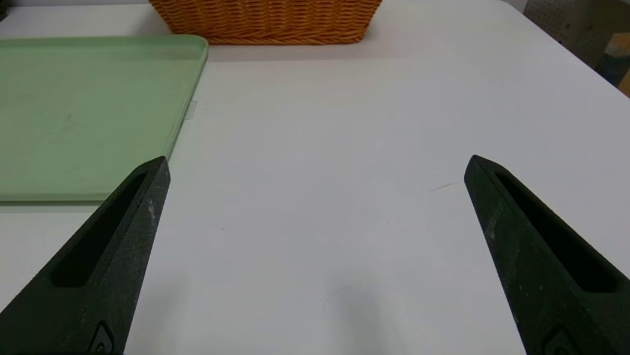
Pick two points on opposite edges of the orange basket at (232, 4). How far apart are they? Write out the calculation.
True span ≈ 24.4 cm
Edge pixels: (152, 5), (379, 5)
Apparent span = 379 - 152 = 227 px
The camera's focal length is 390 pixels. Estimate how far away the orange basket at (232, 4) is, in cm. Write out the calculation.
Distance from the camera = focal length · true span / apparent span = 390 · 24.4 / 227 = 41.9 cm
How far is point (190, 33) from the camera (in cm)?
44.9
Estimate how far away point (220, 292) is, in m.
0.213
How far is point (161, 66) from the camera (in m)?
0.415
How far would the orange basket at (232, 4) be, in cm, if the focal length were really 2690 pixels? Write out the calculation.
Distance from the camera = focal length · true span / apparent span = 2690 · 24.4 / 227 = 289.1 cm
